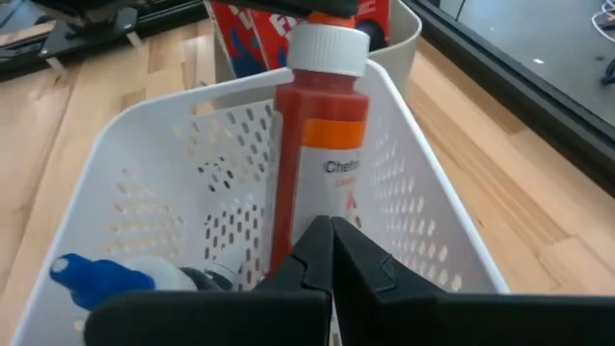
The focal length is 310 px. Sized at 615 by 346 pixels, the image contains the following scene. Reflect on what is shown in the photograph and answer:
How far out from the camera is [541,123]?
0.22 m

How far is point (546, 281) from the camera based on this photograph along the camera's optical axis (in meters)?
0.16

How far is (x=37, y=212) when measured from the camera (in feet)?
0.83

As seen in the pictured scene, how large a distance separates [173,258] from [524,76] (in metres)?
0.27

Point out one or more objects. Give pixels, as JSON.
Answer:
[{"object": "white mesh basket", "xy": [423, 207]}]

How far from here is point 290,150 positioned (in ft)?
0.35

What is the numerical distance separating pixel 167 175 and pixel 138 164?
0.073 feet

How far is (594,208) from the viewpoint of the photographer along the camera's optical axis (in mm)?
181

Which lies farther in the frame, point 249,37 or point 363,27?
point 249,37

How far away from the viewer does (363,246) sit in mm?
80

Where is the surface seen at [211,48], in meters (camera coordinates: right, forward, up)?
(-0.112, 0.375, 0.153)

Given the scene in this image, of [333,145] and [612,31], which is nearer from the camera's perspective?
[333,145]

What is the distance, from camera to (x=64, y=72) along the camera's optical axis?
405 millimetres

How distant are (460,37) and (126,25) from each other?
40.1cm

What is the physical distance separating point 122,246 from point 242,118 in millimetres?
90

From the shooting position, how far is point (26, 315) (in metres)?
0.10

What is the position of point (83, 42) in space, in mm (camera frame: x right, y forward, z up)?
(-283, 394, 169)

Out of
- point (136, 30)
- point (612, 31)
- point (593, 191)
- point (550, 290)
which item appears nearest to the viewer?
point (550, 290)
